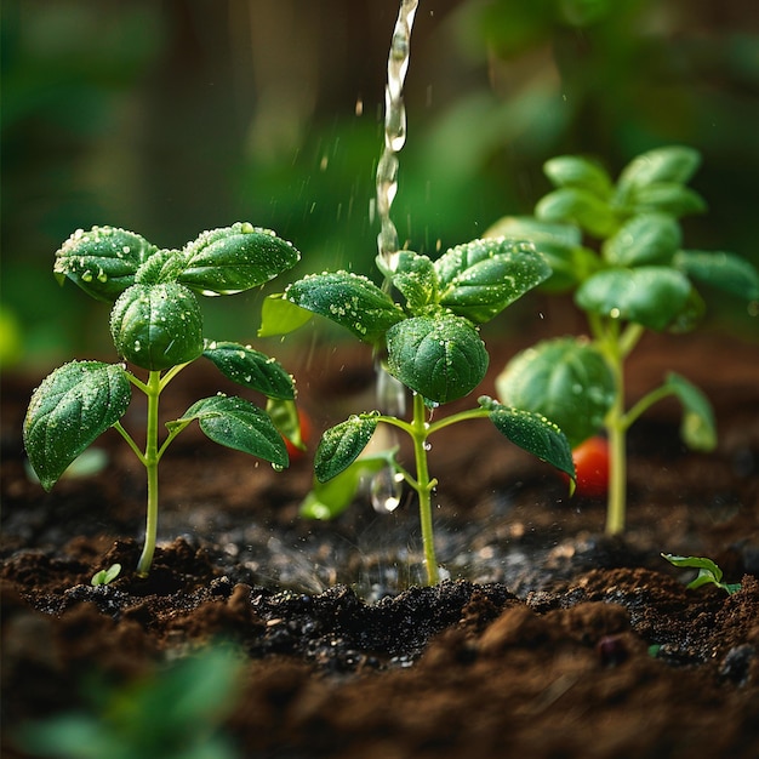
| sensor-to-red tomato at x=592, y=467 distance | 64 centimeters. |
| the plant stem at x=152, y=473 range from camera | 48 centimeters. |
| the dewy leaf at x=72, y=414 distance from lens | 45 centimeters. |
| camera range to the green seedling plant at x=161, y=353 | 44 centimeters. |
